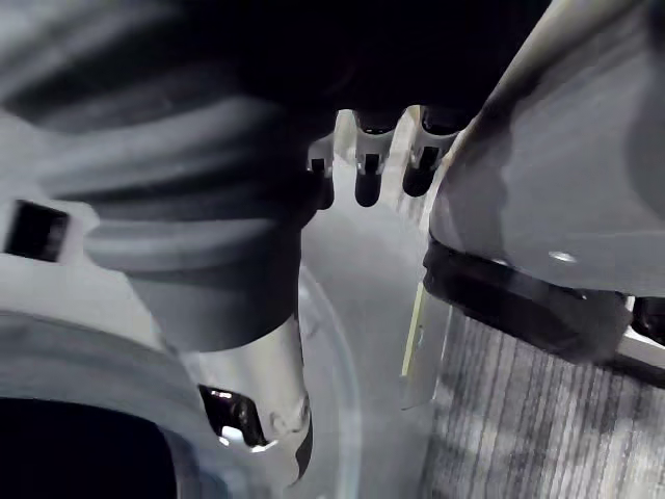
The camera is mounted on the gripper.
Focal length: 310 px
Between point (258, 378) and point (583, 306), the lens is nearest to point (258, 378).
Between point (533, 289) and point (612, 250), the lens is nearest to point (612, 250).
From the lens, point (528, 323) is about 5.1 in away.
The depth of point (474, 178) is 4.5 in.
